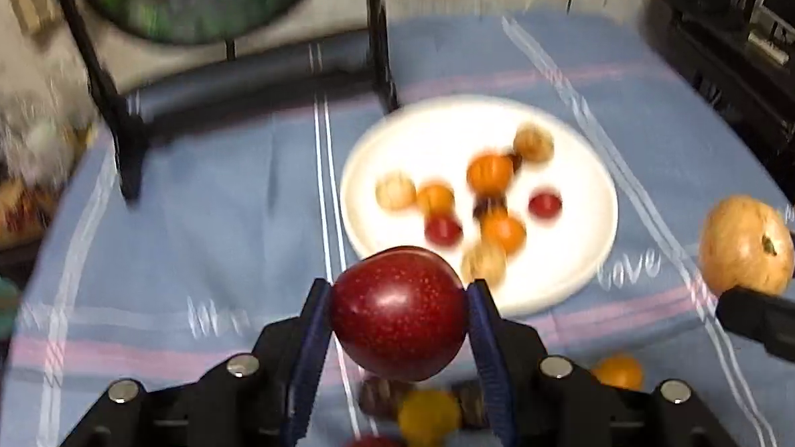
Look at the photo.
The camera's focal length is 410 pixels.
Looking at the picture, what's the actual width of the dark red fruit located at (399, 319)? No need to be exact. 4 centimeters.
Looking at the picture, what's the actual width of the orange fruit located at (489, 173)? No need to be exact. 4 centimeters.
Depth check: which is nearer the camera, the dark red fruit located at (399, 319) or the white plate located at (432, 137)? The dark red fruit.
dist the dark red fruit located at (399, 319) to the white plate located at (432, 137)? No need to be exact. 35 centimeters.
Tell me the distance from the viewpoint to the large tan fruit located at (745, 243). No need to be exact. 10 centimeters.
